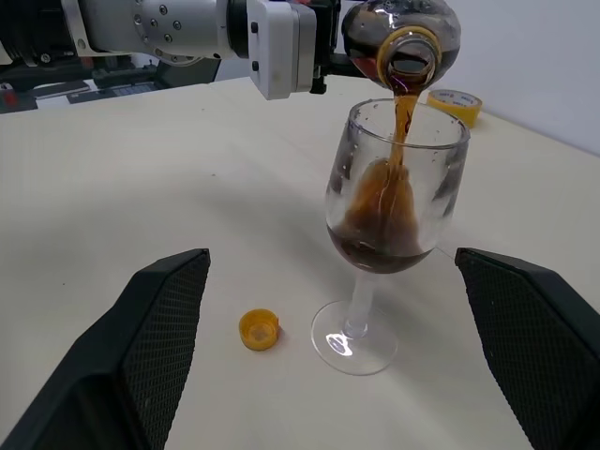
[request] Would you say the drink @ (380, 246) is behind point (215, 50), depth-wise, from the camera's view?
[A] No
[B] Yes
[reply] [A] No
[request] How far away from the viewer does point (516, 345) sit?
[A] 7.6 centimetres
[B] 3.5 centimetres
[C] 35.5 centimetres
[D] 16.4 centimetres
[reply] [A] 7.6 centimetres
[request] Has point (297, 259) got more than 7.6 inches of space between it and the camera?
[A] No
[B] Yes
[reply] [B] Yes
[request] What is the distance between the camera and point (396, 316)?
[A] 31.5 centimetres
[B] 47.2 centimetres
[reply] [A] 31.5 centimetres
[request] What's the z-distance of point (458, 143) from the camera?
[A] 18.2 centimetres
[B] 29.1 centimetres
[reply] [A] 18.2 centimetres
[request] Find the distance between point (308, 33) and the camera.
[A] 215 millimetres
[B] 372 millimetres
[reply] [A] 215 millimetres
